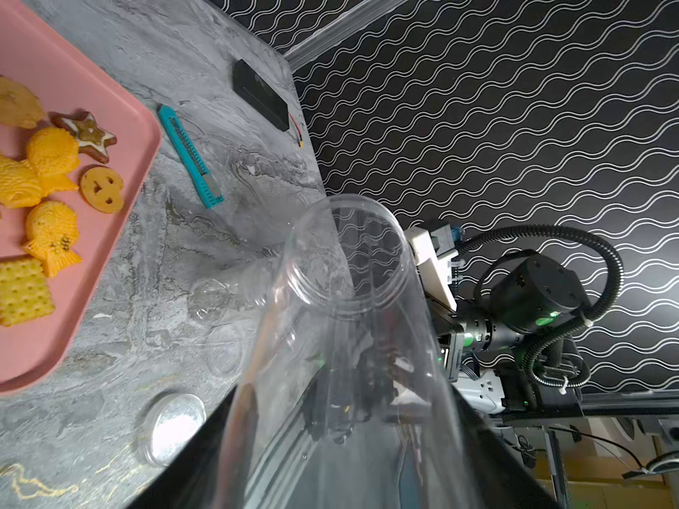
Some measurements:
> I wonder if the spot at (646, 384) is further away from the camera than the spot at (663, 123).
Yes.
> What is the distance between the spot at (36, 146) and the spot at (646, 384), measured point to point (millimeters)? Tell me briefly.
Looks like 1053 mm.
> i need the depth for the spot at (284, 40)
(in millimeters) Tell me briefly.
738 mm.
